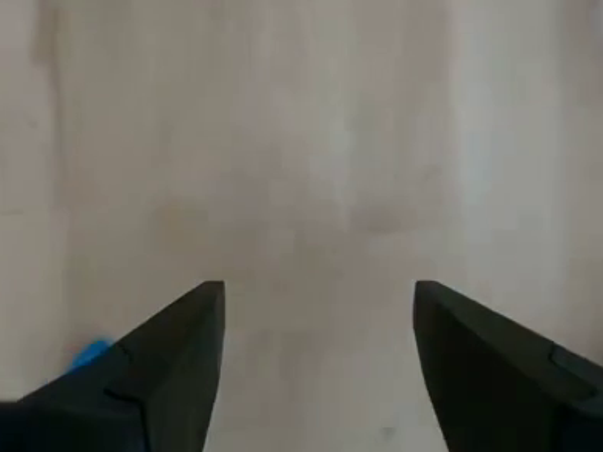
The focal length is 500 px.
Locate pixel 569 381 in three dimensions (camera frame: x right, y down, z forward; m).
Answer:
(0.034, 0.020, 0.065)

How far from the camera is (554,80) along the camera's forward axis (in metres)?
0.233

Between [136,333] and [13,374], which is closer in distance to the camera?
[136,333]

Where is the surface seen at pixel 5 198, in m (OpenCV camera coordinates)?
(-0.145, -0.014, 0.236)

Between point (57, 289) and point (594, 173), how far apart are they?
0.258 metres

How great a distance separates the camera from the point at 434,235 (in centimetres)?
23.5

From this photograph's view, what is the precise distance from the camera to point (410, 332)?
0.236m

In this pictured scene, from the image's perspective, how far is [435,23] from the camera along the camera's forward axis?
0.233 meters

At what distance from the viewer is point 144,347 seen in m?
0.072

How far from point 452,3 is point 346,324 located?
157 millimetres

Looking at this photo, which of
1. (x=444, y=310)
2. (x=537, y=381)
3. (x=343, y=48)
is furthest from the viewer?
(x=343, y=48)

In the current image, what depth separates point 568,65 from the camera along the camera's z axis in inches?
9.17

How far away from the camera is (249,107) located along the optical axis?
0.770ft

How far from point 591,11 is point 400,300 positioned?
0.518ft

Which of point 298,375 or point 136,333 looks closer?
point 136,333

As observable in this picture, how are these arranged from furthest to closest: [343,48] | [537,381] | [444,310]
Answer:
[343,48] → [444,310] → [537,381]

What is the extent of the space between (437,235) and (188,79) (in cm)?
13.8

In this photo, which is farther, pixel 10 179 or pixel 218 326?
pixel 10 179

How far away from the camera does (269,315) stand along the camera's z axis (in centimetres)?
23.7

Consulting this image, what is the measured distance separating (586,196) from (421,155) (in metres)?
0.077

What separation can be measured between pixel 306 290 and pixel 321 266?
14 millimetres

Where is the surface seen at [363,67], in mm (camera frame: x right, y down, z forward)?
(28, -74, 234)

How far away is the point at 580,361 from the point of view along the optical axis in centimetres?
7.1
